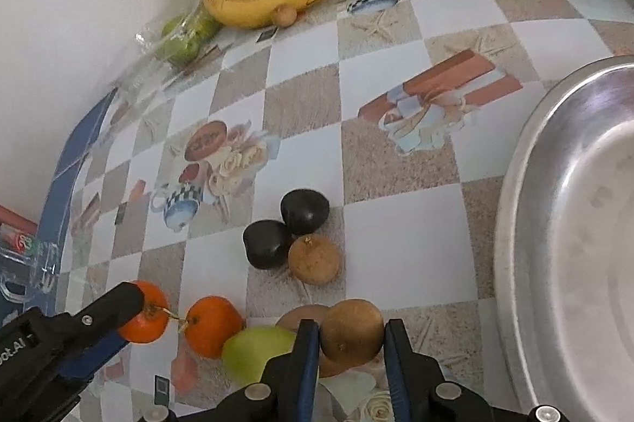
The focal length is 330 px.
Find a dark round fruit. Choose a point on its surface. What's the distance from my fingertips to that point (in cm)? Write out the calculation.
Where the fingertips would meet: pixel (350, 336), depth: about 12.9 cm
Dark round fruit: pixel (305, 210), depth: about 17.4 cm
Forward = object depth - fingertip depth = 17.4 - 12.9 = 4.5 cm
Right of the fingertips: about -2.3 cm
Down from the fingertips: about -5.4 cm
Total distance = sqrt(forward^2 + right^2 + down^2) = sqrt(4.5^2 + (-2.3)^2 + (-5.4)^2) = 7.4 cm
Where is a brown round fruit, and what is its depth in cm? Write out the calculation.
Pixel: (353, 330)
Edge pixels: (351, 299), (351, 367)
Apparent span = 367 - 299 = 68 px
Real span: about 2.6 cm
Distance from the camera = focal length * real span / apparent span = 330 * 2.6 / 68 = 12.6 cm
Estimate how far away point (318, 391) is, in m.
0.16
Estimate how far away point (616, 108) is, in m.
0.12
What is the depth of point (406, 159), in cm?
18.1
